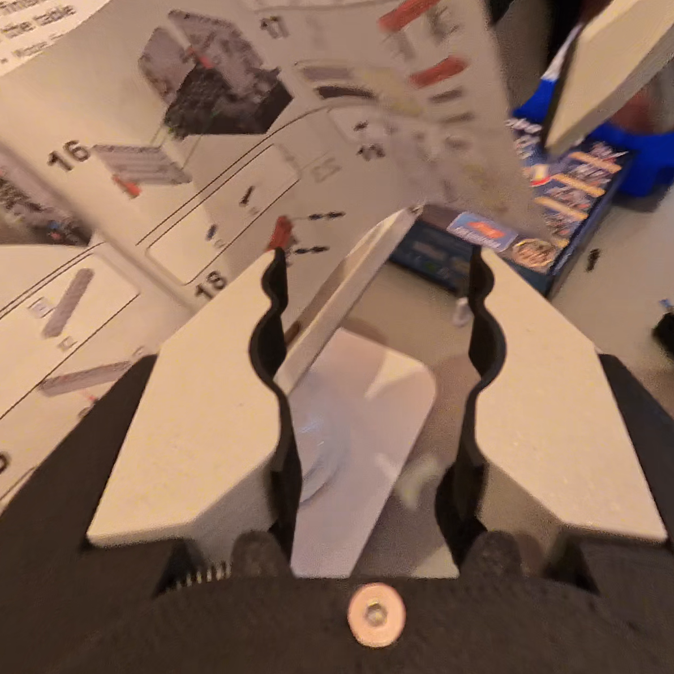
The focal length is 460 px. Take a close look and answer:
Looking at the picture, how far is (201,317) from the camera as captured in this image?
10.5 cm

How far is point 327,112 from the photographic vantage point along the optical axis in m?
0.154

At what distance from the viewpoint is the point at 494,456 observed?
7.0cm

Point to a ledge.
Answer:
[343, 296]

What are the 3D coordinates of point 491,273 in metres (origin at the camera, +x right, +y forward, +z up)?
(0.040, 0.113, 0.017)

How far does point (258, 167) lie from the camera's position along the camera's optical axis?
18.6cm

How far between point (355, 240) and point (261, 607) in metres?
0.173

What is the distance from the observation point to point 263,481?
7.3cm

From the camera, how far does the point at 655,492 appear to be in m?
0.063

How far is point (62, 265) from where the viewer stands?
145 millimetres

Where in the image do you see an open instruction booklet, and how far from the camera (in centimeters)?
[31,320], 13.7 centimeters

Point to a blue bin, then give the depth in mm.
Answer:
(660, 161), 421 mm

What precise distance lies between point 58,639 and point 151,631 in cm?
1.3

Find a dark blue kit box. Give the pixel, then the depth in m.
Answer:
[560, 202], 0.388 m

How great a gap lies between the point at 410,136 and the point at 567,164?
0.369 meters

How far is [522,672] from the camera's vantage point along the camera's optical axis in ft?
0.153

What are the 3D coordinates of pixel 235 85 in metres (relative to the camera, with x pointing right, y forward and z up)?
(-0.035, 0.159, 0.091)
